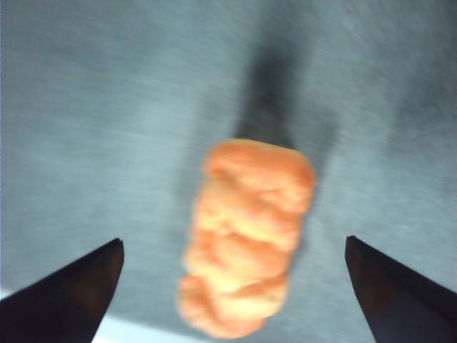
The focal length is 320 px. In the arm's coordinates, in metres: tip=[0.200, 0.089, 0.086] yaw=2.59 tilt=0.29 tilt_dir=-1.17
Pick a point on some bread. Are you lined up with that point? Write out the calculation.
Bread: at (246, 236)
Spot straight below the gripper: (248, 225)
Error right in the picture ≈ 0.000 m
Error up in the picture ≈ -0.005 m
Picture right, in the arm's axes = (cos(yaw), sin(yaw)) = (cos(2.59), sin(2.59)) = (-0.852, 0.524)
Picture up, in the arm's axes = (-sin(yaw), cos(yaw)) = (-0.524, -0.852)
Move = error right × picture right + error up × picture up = 0.000 × (-0.852, 0.524) + (-0.005) × (-0.524, -0.852) = (0.003, 0.004) m
New position = tip + move = (0.200, 0.089) + (0.003, 0.004) = (0.203, 0.093) m
Distance to move = √(0.003² + 0.004²) = 0.005 m
Lined up (within 0.02 m)? 0.005 < 0.02, so yes
